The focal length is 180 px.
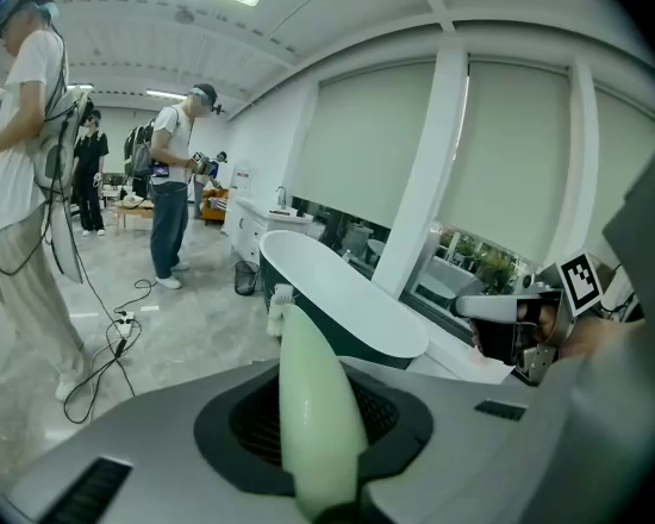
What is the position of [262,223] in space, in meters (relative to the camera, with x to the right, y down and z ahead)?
(-0.598, -0.362, 1.578)

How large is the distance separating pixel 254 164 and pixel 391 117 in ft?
7.88

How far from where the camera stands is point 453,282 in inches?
53.53

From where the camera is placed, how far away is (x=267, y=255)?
1.07 m

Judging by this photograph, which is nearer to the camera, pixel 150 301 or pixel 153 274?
pixel 150 301

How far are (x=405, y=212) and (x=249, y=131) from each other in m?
3.68

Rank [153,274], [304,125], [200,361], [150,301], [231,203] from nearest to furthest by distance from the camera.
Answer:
[200,361] → [150,301] → [153,274] → [304,125] → [231,203]

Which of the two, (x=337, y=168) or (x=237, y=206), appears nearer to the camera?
(x=337, y=168)

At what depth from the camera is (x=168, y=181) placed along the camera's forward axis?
3.161 ft

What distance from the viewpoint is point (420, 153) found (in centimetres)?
107.5

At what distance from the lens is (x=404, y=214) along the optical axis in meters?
1.20

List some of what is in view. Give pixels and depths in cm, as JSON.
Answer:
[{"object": "tub", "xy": [341, 303], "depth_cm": 147.3}]

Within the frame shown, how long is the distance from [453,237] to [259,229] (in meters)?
1.72

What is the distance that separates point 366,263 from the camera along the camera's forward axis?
6.922 feet

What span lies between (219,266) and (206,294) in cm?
60.7

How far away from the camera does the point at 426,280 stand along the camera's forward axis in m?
1.48

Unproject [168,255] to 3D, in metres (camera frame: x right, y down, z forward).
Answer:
(-1.358, -0.058, 1.215)

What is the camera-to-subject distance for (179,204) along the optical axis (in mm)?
1107
